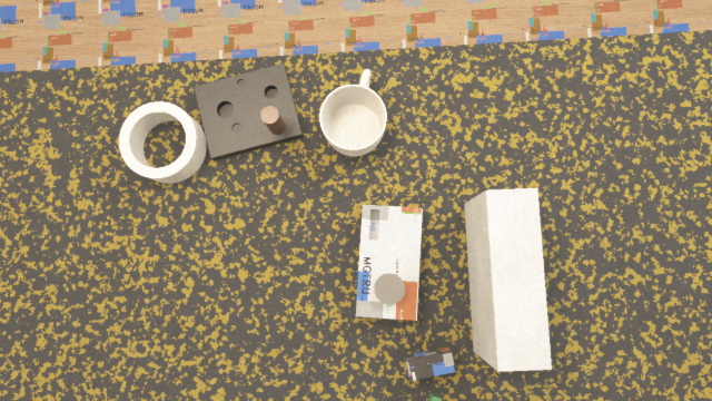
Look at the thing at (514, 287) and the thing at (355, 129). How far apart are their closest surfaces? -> 141 millimeters
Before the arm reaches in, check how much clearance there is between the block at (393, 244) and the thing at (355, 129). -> 67 millimeters
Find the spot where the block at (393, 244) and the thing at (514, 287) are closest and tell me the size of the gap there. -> 61 millimeters
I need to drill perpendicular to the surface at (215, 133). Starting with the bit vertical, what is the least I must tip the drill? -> 0 degrees
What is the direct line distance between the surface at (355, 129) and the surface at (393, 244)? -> 171 millimeters
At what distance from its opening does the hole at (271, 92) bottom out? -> 16 millimeters
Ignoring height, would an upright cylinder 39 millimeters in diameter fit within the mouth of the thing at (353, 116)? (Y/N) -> Y
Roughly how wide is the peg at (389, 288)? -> 39 millimeters
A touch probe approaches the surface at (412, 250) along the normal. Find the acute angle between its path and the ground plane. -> 90 degrees
